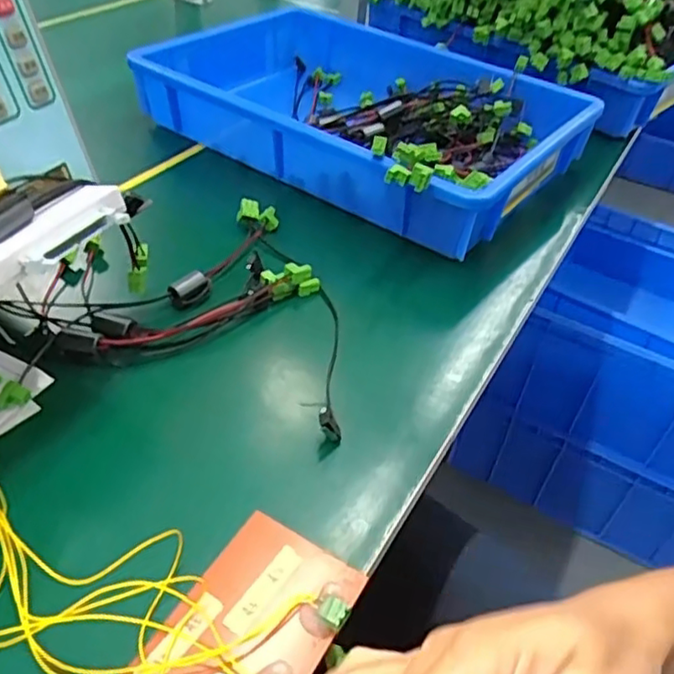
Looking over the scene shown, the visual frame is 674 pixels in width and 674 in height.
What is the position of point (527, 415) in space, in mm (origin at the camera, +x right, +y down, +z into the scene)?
(330, 135, 1106)

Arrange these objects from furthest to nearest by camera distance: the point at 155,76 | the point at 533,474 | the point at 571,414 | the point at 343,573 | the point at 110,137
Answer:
1. the point at 533,474
2. the point at 571,414
3. the point at 110,137
4. the point at 155,76
5. the point at 343,573

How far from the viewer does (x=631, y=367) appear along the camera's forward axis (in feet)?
3.13

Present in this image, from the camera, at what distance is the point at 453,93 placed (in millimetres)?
672

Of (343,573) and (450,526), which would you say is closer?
(343,573)

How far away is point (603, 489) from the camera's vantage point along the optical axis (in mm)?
1117

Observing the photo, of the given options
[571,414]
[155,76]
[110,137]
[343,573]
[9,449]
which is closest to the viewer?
[343,573]

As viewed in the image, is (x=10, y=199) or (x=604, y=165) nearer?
(x=10, y=199)

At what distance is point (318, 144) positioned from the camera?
1.818 feet

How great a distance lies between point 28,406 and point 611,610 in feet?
1.15

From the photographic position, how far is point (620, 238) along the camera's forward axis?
3.853 ft

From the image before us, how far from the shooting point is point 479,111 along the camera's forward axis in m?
0.69

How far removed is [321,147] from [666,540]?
966mm

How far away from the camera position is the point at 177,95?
634mm

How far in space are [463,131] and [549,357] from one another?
0.46m

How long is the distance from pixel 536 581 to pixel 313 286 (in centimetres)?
104.2

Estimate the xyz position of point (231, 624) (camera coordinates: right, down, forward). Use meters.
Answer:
(-0.051, 0.138, 0.309)

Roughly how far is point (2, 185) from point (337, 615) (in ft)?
0.93

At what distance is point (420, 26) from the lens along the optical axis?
0.81m

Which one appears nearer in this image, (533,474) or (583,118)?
(583,118)

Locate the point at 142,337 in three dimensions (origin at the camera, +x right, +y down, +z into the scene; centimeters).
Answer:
(-13.6, 0.0, 44.8)

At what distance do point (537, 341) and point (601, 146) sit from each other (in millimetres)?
326

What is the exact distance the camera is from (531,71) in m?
0.71
